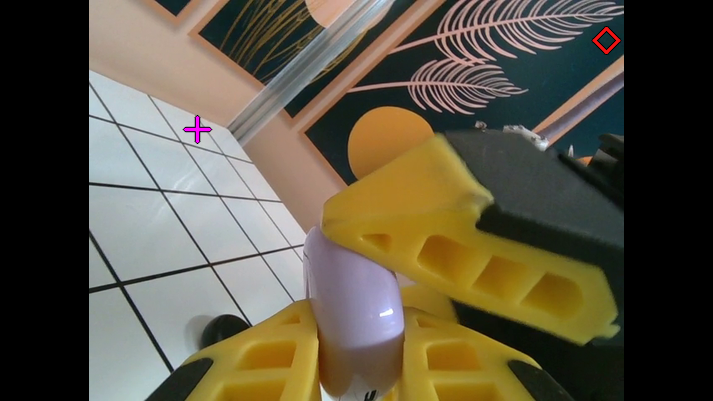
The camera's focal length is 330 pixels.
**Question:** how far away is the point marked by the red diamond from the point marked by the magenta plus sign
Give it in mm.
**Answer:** I'd say 733 mm.

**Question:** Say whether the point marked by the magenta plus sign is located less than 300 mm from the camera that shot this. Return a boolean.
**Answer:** False

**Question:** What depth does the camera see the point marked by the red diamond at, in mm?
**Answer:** It's roughly 587 mm from the lens.

